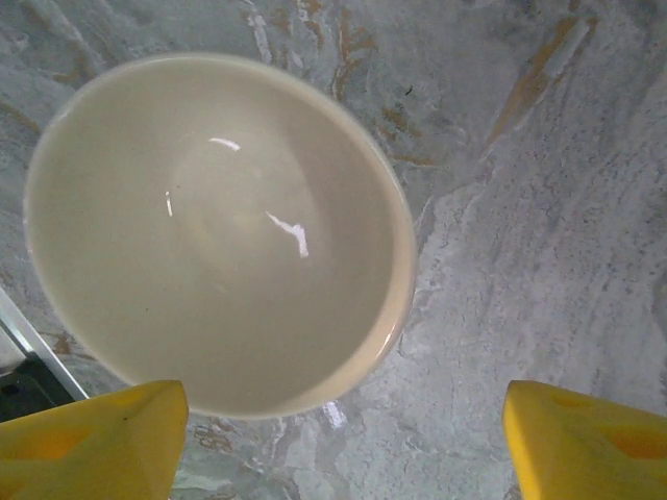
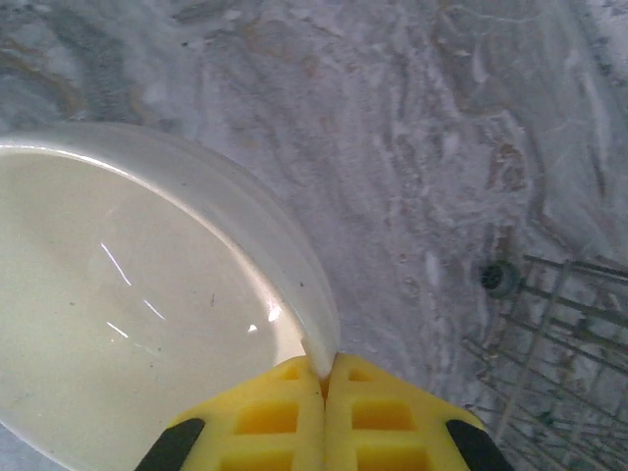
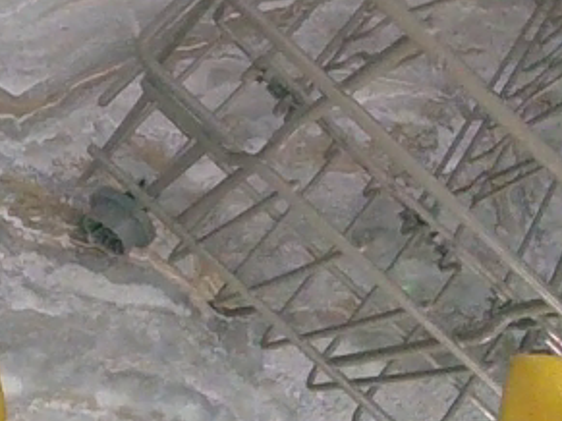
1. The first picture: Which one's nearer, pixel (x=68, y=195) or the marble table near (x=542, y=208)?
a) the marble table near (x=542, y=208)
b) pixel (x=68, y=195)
b
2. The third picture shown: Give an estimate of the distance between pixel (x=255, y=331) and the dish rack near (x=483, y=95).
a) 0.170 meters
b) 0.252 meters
b
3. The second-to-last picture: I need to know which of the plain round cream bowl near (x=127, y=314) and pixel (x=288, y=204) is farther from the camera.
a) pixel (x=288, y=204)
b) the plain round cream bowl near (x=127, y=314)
a
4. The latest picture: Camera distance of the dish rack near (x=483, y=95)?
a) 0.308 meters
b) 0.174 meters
b
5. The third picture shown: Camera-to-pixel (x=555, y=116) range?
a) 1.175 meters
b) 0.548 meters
b
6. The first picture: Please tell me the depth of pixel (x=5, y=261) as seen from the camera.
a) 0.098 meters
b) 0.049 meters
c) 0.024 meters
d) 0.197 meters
d
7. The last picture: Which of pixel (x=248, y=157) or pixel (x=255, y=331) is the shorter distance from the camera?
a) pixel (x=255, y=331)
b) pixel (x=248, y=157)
b
